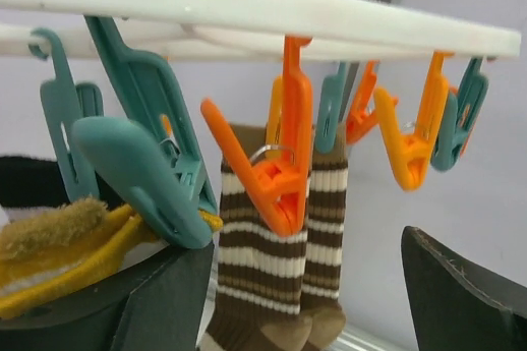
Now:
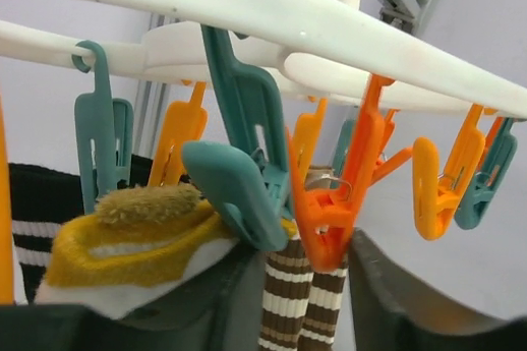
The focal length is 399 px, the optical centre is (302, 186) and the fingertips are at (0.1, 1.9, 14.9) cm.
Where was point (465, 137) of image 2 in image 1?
[431, 84]
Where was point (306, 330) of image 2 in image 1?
[311, 286]
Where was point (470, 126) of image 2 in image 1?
[435, 72]
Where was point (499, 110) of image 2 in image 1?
[456, 52]
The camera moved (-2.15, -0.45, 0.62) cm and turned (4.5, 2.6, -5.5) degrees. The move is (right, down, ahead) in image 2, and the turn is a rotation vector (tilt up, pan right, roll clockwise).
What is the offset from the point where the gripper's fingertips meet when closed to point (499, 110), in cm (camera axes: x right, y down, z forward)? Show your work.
Match in image 1: (456, 52)
Lens distortion: small
Without the rotation = (456, 52) rotated by (-4.5, -2.6, 5.5) degrees = (443, 102)
Shift in x = 443 - 499 = -56 px
Pixels from centre = 443 - 302 = 141 px
Depth = (focal length · move right - pixels from centre · move ahead) / shift = (399 · (-2.15) - 141 · 0.62) / (-56) = (-857.85 - 87.42) / (-56) = -945.27 / (-56) = 16.9 cm
Right of the camera = (x - centre x) · depth / focal length = (499 - 302) · 16.9 / 399 = 8.3 cm
Down from the camera = (y - centre y) · depth / focal length = (110 - 186) · 16.9 / 399 = -3.2 cm
From the fingertips = (right, down, depth) - fingertips = (8.3, -3.2, 16.9) - (0.1, 1.9, 14.9) = (8.2, -5.1, 2.0) cm
Between the fingers? no
